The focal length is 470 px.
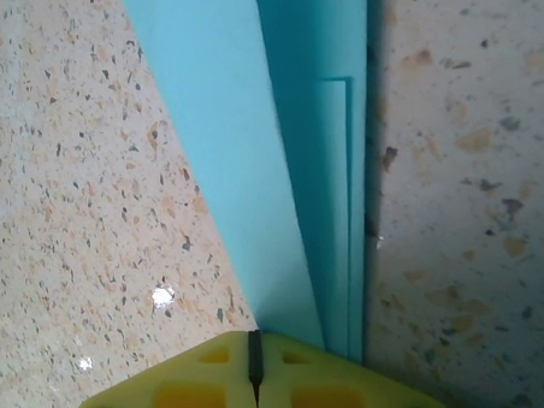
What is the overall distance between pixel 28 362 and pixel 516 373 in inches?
7.14

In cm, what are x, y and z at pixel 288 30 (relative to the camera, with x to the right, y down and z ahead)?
(0.3, -2.8, 7.4)

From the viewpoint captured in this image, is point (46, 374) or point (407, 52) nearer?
point (407, 52)

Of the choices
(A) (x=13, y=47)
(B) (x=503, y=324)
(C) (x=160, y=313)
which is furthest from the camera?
(A) (x=13, y=47)

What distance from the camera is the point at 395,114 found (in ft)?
0.23

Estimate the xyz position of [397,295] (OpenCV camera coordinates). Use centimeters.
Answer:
(1.9, 1.4, 7.5)

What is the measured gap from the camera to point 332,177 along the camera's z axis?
75 millimetres

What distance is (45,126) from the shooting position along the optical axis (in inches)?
5.47

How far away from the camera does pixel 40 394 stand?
18.2 cm

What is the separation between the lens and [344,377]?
0.07 meters

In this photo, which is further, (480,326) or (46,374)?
(46,374)

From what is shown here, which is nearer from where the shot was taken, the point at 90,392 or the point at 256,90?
the point at 256,90

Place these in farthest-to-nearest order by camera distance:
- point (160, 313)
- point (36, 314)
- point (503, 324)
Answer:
point (36, 314) → point (160, 313) → point (503, 324)

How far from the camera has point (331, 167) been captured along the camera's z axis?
7.5 cm

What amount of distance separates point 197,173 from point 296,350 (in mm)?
39

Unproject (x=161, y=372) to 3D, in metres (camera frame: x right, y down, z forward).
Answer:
(-0.017, 0.026, 0.073)

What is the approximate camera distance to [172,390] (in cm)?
7.0

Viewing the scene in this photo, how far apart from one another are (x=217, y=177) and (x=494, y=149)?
0.05 meters

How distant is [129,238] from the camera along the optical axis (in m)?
0.12

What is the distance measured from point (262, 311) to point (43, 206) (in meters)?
0.10

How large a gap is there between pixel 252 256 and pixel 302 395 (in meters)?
0.03

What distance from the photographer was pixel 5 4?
0.14 metres
